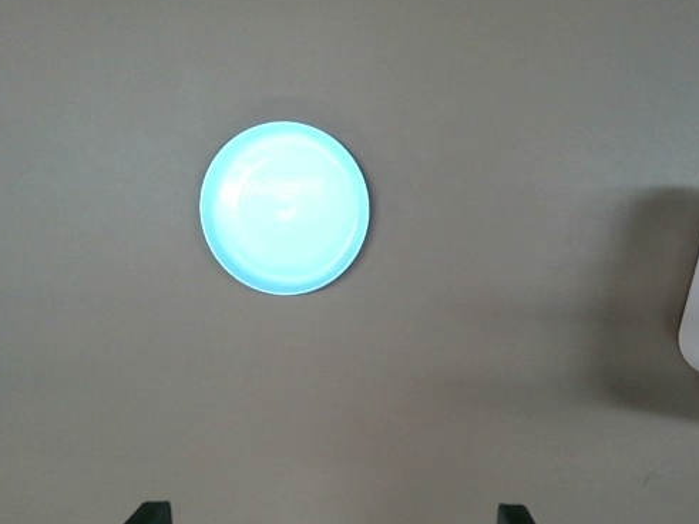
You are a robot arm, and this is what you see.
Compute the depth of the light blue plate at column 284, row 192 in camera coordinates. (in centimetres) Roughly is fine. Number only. 61
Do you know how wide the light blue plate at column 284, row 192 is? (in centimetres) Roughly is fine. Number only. 19
